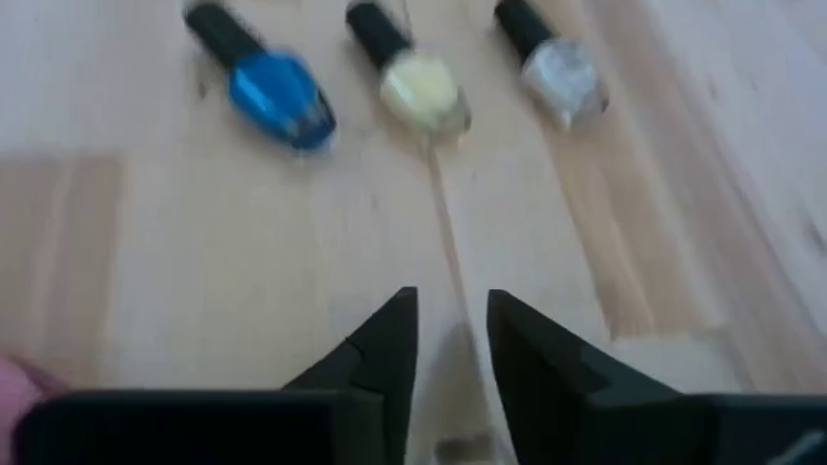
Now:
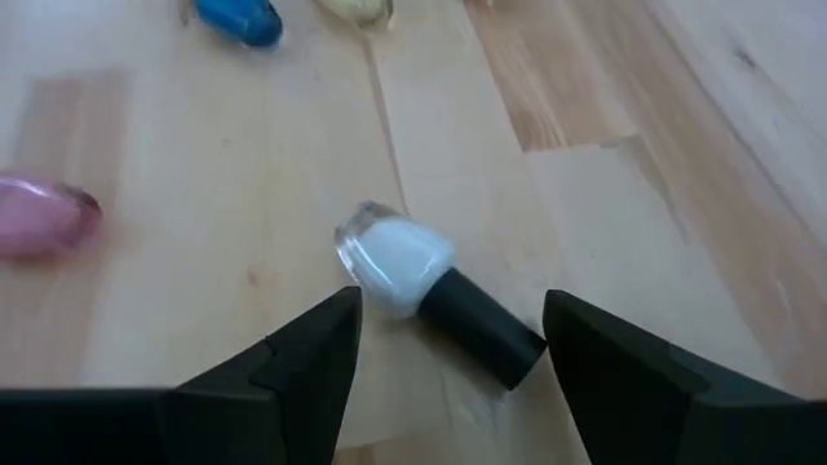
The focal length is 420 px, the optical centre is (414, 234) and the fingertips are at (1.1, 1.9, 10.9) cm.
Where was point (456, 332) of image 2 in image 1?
out of view
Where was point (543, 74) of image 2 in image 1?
[624, 229]
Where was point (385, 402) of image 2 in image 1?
out of view
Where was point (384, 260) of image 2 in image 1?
out of view
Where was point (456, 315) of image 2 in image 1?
out of view
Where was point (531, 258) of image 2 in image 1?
out of view
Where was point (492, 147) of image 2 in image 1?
[579, 328]
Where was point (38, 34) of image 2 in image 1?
out of view
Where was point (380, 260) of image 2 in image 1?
out of view
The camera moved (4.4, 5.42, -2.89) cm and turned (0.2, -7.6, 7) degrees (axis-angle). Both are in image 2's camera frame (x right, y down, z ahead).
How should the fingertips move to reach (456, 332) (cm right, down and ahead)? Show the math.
Same point in image 1: out of view, so can't triangulate
Depth by eye ≈ 10.9 cm
Right of the camera = (x - centre x) * depth / focal length = (456 - 414) * 10.9 / 420 = 1.1 cm
Down from the camera = (y - centre y) * depth / focal length = (332 - 234) * 10.9 / 420 = 2.5 cm
From the fingertips = (right, down, depth) - fingertips = (1.1, 2.5, 10.9) - (1.1, 1.9, 10.9) = (0.0, 0.6, 0.0) cm
Between the fingers? yes
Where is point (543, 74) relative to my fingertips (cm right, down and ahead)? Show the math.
Same point in image 1: (624, 229)
Lens distortion: small
Without the rotation = (624, 229) rotated by (-0.2, 7.6, -7) degrees = (697, 199)
Disparity in x = 697 - 543 = 154 px
Pixels from centre = 697 - 414 = 283 px
Depth = (focal length * move right - pixels from centre * move ahead) / disparity = (420 * 4.4 - 283 * (-2.89)) / 154 = (1848 - (-817.87)) / 154 = 2665.87 / 154 = 17.3 cm
Right of the camera = (x - centre x) * depth / focal length = (543 - 414) * 17.3 / 420 = 5.3 cm
Down from the camera = (y - centre y) * depth / focal length = (74 - 234) * 17.3 / 420 = -6.6 cm
From the fingertips = (right, down, depth) - fingertips = (5.3, -6.6, 17.3) - (1.1, 1.9, 10.9) = (4.2, -8.5, 6.4) cm
Between the fingers? no
